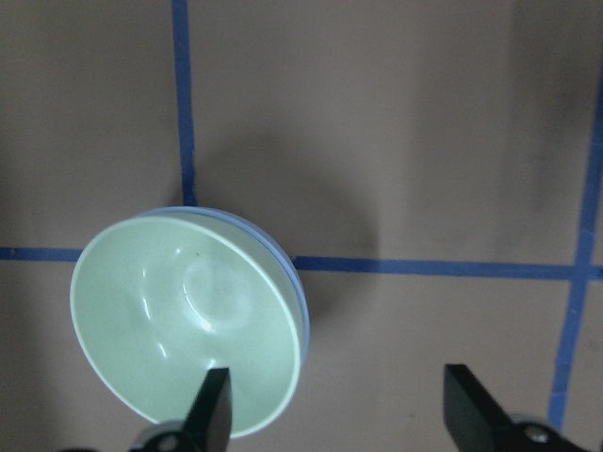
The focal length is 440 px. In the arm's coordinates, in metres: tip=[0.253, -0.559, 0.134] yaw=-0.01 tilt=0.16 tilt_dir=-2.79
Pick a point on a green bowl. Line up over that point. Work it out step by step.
Green bowl: pixel (181, 296)
Where the gripper would land: (351, 277)
Gap right in the picture ≈ -0.113 m
Gap up in the picture ≈ -0.009 m
Picture right, in the arm's axes = (cos(yaw), sin(yaw)) = (cos(-0.01), sin(-0.01)) = (1.000, -0.010)
Picture up, in the arm's axes = (-sin(yaw), cos(yaw)) = (0.010, 1.000)
Move = gap right * picture right + gap up * picture up = -0.113 * (1.000, -0.010) + (-0.009) * (0.010, 1.000) = (-0.113, -0.008) m
Target = tip + move = (0.253, -0.559) + (-0.113, -0.008) = (0.140, -0.567) m
Distance to move = sqrt((-0.113)^2 + (-0.008)^2) = 0.113 m
Lined up before the move (within 0.02 m)? 0.113 >= 0.02, so no
